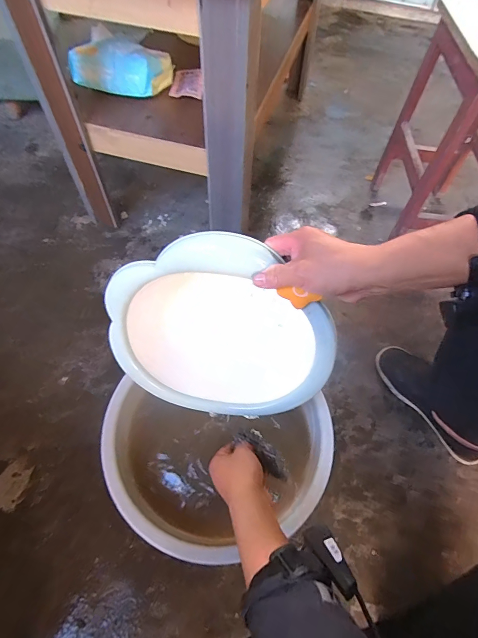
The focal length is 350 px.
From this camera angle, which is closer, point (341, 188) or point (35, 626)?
point (35, 626)

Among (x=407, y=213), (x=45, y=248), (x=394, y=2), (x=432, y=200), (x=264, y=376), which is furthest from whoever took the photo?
(x=394, y=2)

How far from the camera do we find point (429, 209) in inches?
42.52

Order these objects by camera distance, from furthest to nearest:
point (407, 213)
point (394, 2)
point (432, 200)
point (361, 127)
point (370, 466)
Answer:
point (394, 2) → point (361, 127) → point (432, 200) → point (407, 213) → point (370, 466)

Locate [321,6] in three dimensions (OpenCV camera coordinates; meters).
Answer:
(0.345, -1.312, 1.489)

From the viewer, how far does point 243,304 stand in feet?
1.899

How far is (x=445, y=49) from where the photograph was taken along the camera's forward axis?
694 mm

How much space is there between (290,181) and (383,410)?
2.373 feet

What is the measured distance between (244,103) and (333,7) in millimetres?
1315

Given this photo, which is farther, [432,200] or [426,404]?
[432,200]

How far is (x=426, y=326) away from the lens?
0.854 metres

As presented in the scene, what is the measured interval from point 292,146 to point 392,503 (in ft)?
3.481

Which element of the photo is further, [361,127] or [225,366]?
[361,127]

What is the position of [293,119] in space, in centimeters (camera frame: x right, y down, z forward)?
(19.1, -69.6, 124.0)

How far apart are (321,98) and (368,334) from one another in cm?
93.1

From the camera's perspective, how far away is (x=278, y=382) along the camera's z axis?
0.562 meters

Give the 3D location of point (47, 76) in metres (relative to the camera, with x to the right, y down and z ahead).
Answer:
(-0.370, -0.467, 0.684)

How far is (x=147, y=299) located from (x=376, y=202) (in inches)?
32.46

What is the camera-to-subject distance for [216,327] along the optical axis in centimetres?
58.2

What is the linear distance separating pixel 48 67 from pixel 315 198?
72.9 cm

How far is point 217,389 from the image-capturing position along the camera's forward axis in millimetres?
567

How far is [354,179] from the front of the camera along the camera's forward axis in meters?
1.118

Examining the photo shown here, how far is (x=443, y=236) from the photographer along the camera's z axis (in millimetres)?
347
